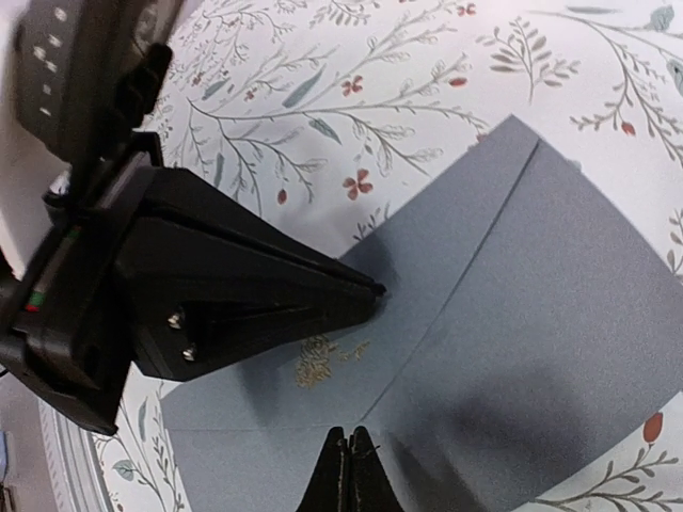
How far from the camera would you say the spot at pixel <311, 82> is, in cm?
19.6
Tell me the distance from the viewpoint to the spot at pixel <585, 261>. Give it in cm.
9.6
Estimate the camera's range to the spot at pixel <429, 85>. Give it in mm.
150
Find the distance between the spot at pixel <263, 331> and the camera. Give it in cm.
12.2
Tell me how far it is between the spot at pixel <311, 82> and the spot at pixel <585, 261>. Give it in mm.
171
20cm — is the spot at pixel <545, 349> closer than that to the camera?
Yes
